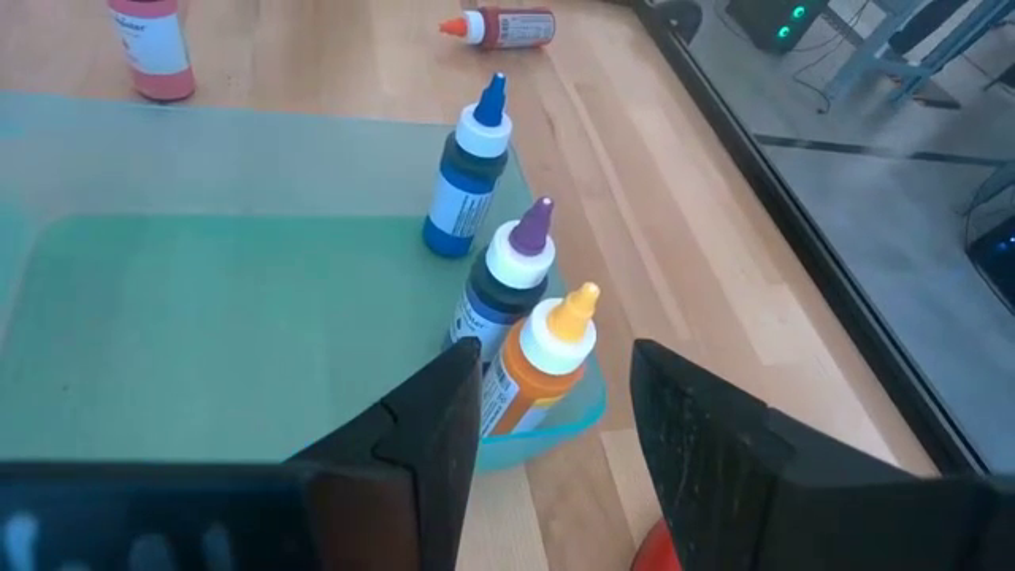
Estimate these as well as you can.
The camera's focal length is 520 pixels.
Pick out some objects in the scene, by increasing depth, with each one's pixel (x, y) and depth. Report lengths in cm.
orange paint bottle: [544, 356]; 19.7 cm
blue paint bottle: [506, 281]; 22.1 cm
teal plastic tray: [183, 284]; 26.5 cm
blue paint bottle: [474, 156]; 26.6 cm
pink paint bottle: [149, 32]; 29.8 cm
red paint bottle: [490, 27]; 46.2 cm

